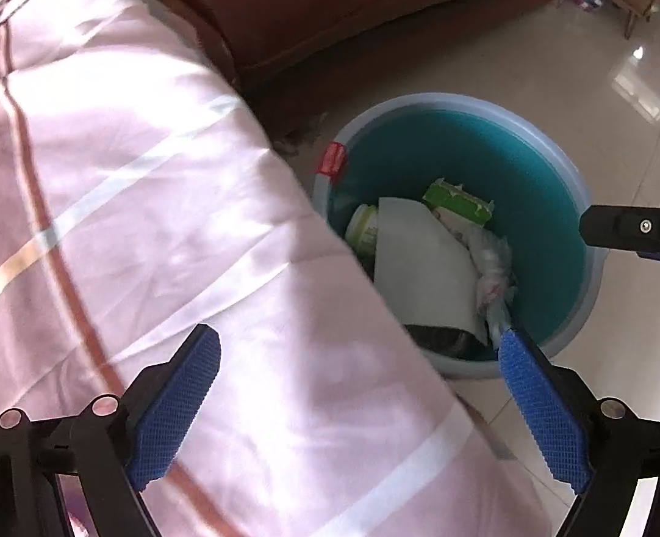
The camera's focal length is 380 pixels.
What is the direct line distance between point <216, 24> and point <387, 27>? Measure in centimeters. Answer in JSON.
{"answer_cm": 31.4}
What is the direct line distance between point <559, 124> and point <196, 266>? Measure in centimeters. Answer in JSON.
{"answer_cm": 104.1}
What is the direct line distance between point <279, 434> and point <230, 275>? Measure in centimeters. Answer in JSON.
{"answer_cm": 7.1}
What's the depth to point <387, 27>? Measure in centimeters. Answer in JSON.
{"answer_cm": 53.8}
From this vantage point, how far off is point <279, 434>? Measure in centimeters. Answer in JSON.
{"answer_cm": 14.1}
